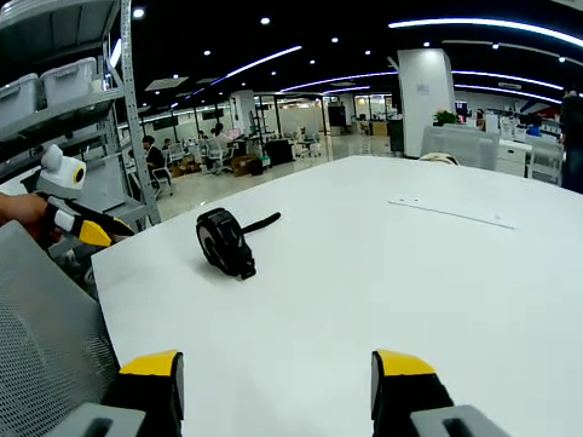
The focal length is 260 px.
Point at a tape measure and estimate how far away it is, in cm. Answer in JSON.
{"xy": [224, 241], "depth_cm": 34.0}
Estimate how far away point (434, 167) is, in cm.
81.4
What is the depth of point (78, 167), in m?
0.302
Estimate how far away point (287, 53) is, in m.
4.553
